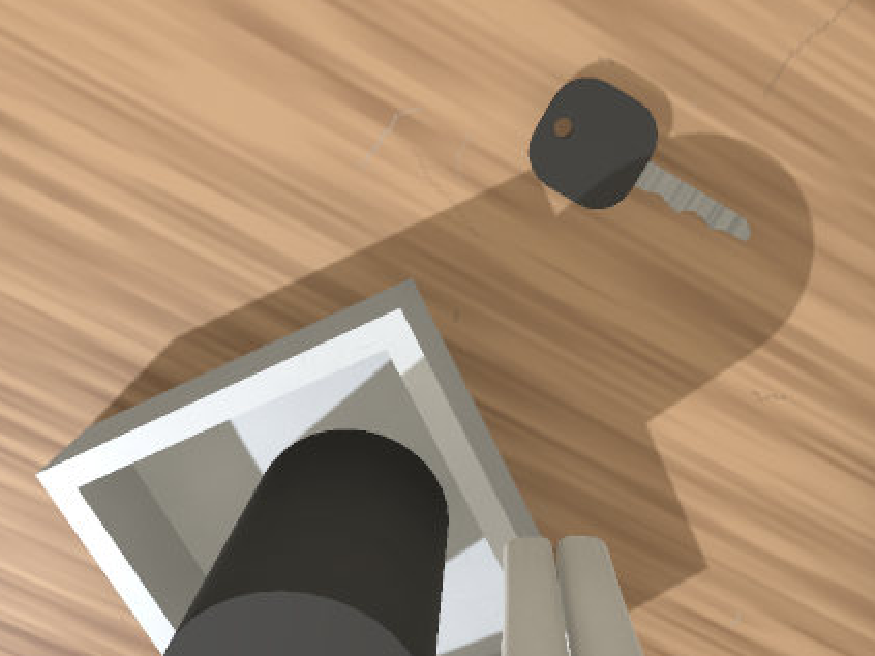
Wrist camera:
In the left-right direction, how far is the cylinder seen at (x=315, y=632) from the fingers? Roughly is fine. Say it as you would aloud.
Left four centimetres

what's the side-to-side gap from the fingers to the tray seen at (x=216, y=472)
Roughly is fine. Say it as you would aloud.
Left seven centimetres

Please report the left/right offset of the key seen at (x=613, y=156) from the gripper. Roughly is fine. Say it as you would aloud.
Right two centimetres

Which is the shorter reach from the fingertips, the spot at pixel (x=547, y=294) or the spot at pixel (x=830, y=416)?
The spot at pixel (x=547, y=294)

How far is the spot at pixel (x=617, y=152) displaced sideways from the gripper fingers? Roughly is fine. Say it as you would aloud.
Right two centimetres

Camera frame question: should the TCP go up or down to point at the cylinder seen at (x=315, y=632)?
Down

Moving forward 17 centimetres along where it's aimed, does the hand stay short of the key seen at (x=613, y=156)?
No

